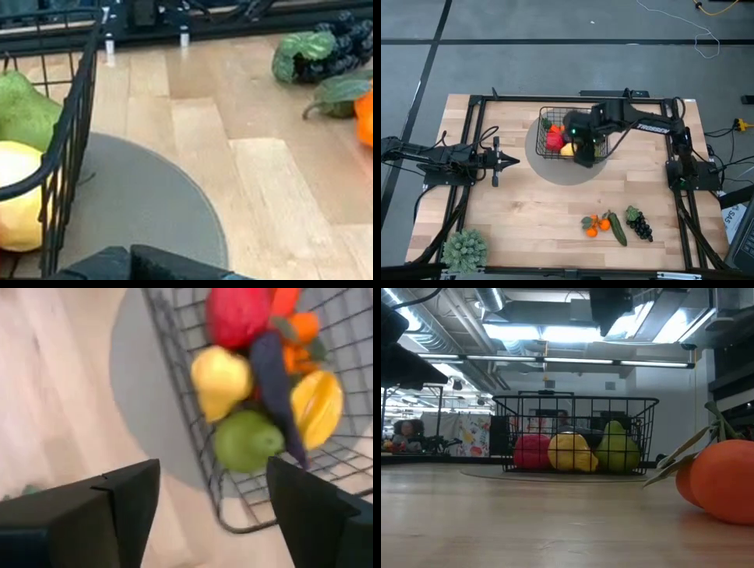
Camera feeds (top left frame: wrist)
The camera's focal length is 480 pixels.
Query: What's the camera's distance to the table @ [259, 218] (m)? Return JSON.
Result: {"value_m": 0.359}
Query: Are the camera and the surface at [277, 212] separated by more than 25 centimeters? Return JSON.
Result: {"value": true}
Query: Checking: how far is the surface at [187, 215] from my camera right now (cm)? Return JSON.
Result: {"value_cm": 35.9}
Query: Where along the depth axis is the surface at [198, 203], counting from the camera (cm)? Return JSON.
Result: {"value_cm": 37.3}
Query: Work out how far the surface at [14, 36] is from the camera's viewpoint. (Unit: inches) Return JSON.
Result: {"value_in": 29.3}
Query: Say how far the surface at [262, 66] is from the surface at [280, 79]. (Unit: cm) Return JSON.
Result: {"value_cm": 5.1}
